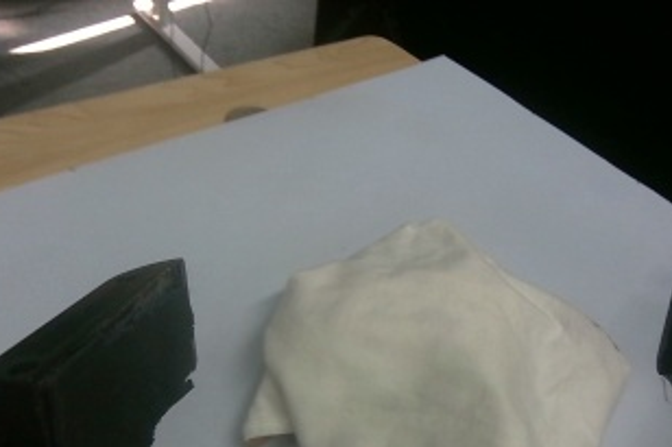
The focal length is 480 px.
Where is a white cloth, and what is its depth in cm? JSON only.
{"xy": [441, 387], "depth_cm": 21.4}
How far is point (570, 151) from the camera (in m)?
0.467
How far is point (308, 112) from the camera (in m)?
0.402
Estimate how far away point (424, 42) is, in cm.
128.6
